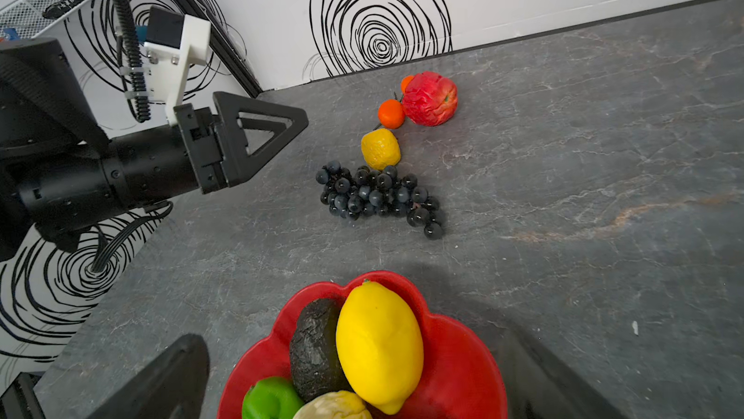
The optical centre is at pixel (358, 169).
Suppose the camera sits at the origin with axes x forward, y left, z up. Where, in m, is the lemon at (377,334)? [0.238, -0.018, -0.117]
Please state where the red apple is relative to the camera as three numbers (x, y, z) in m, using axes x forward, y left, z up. [0.418, -0.102, 0.089]
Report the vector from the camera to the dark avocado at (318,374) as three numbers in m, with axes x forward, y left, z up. [0.260, 0.030, -0.160]
